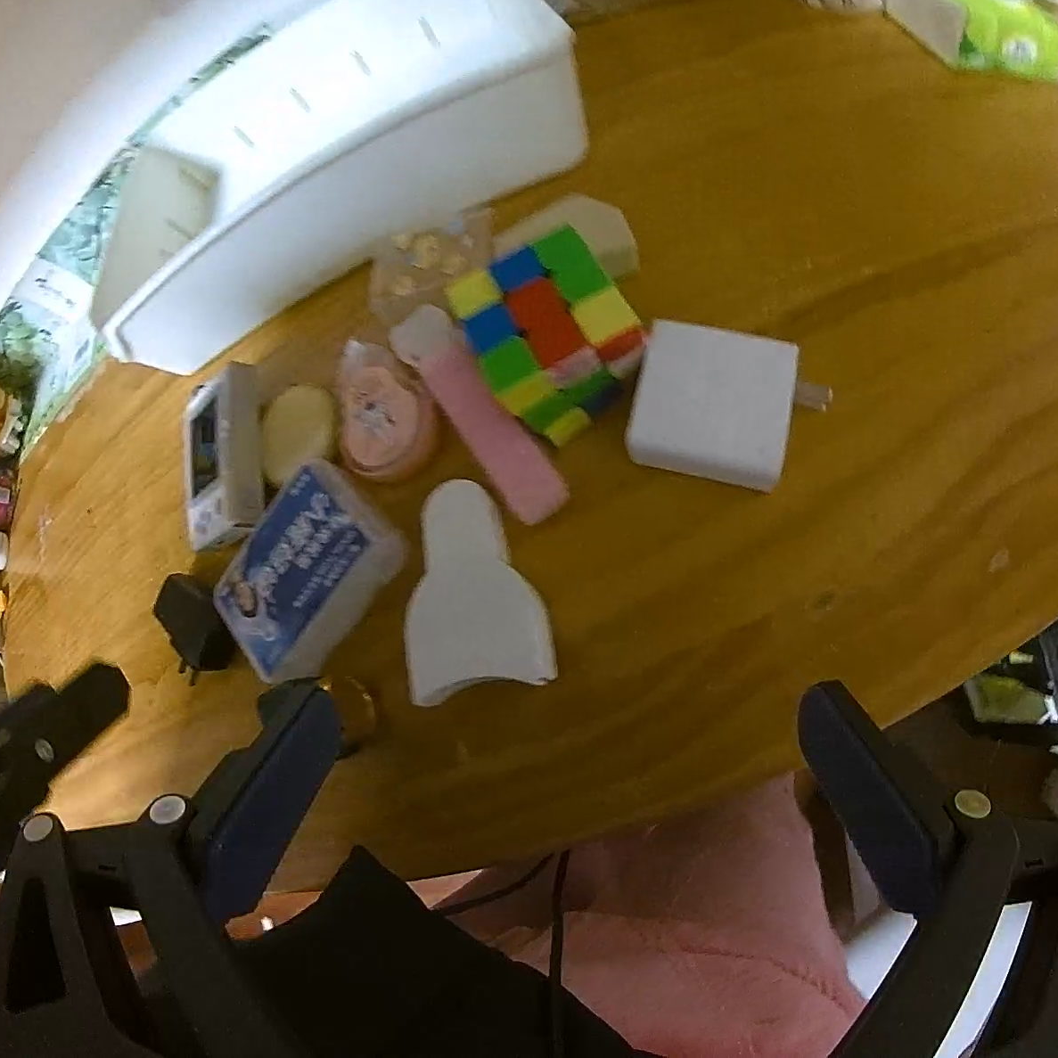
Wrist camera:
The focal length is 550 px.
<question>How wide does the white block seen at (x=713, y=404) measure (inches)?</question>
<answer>2.3 in</answer>
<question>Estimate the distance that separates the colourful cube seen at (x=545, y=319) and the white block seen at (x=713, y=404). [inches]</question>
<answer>2.7 in</answer>
